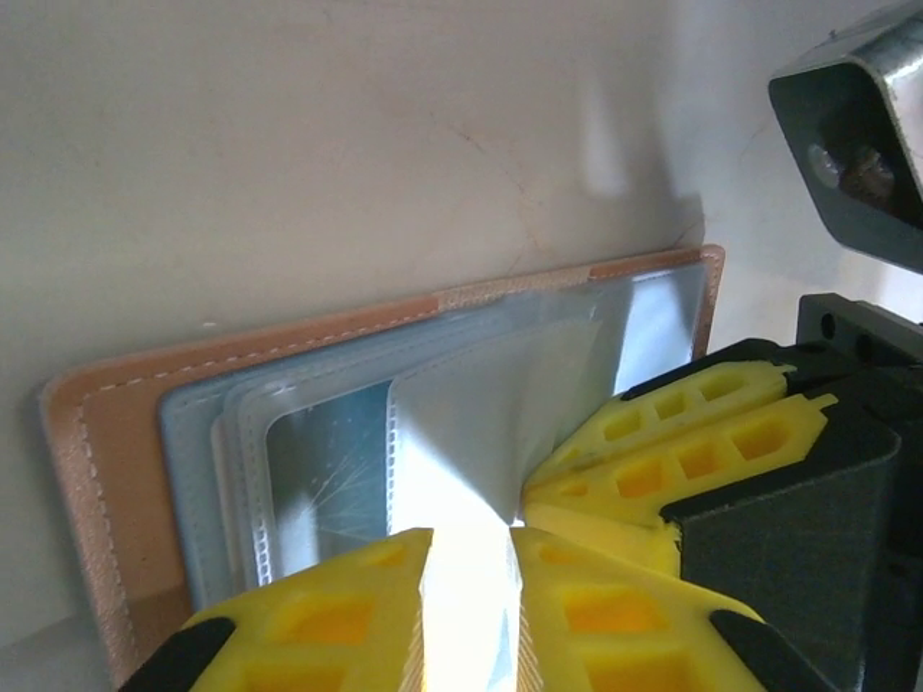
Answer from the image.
Prompt: How far must the arm move sideways so the gripper is aligned with the open card holder seen at (x=87, y=476)?
Response: Left by 53 millimetres.

Prompt: To point directly at the open card holder seen at (x=87, y=476), which way does the arm need to shift in the wrist camera view, upward or downward?
Response: Up.

